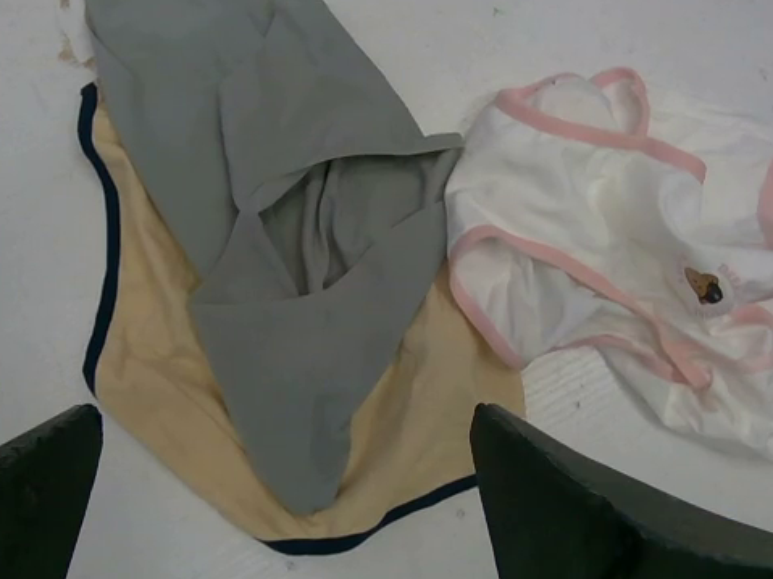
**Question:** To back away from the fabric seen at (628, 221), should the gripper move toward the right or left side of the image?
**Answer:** Left

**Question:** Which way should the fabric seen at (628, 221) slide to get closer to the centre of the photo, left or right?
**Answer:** Left

